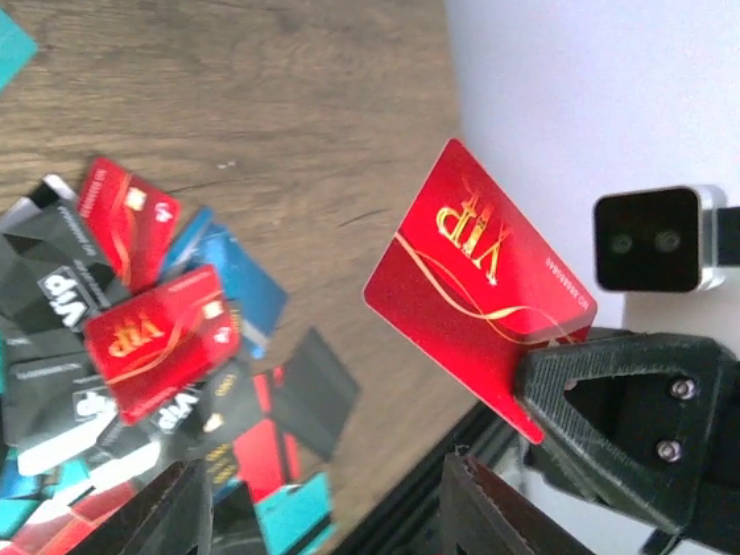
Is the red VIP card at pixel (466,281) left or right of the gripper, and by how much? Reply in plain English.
1.5 inches right.
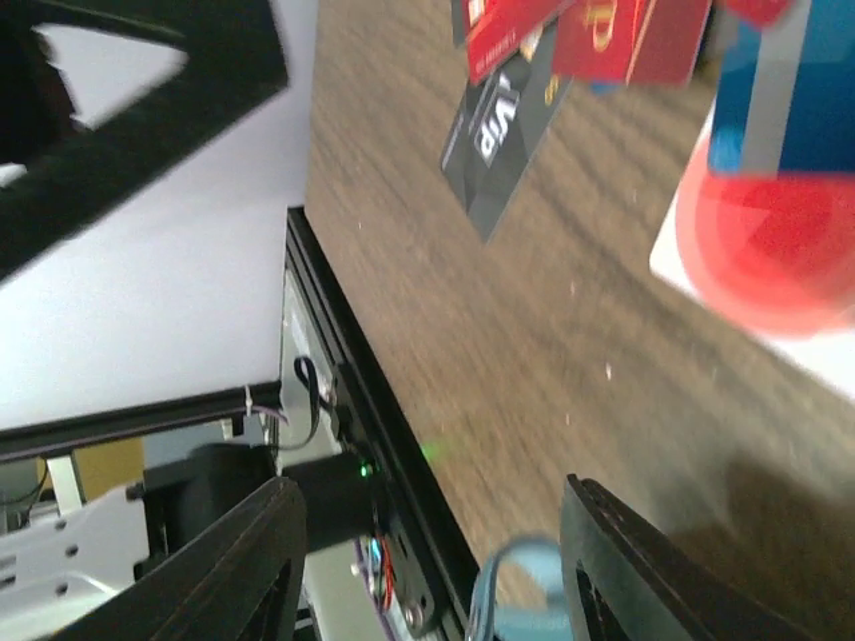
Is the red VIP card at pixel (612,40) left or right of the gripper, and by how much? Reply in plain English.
2.0 inches right.
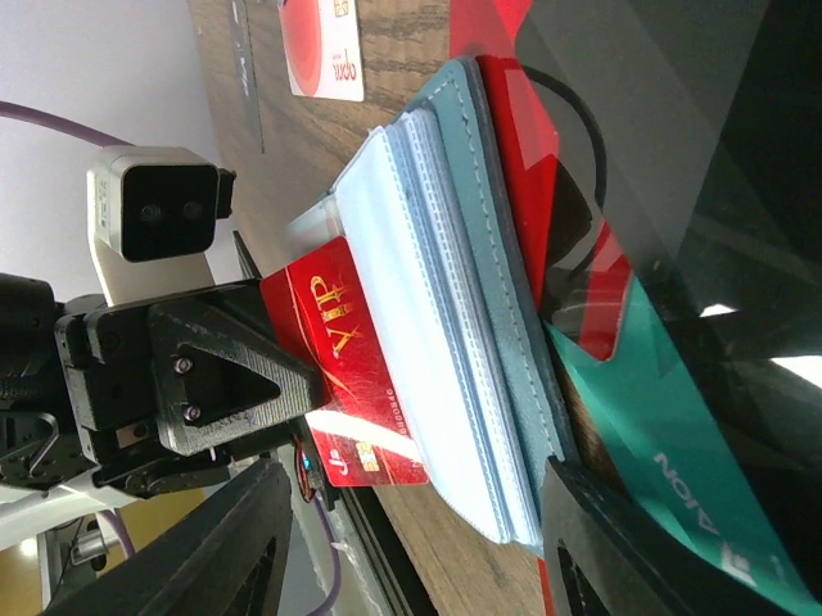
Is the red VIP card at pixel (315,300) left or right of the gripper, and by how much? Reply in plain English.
1.4 inches left.
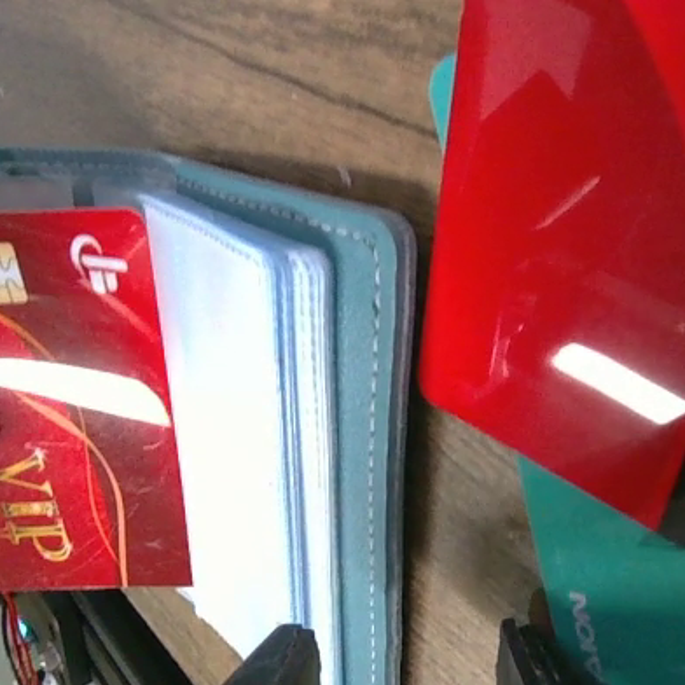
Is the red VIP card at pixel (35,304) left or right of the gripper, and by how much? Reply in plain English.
2.7 inches left.
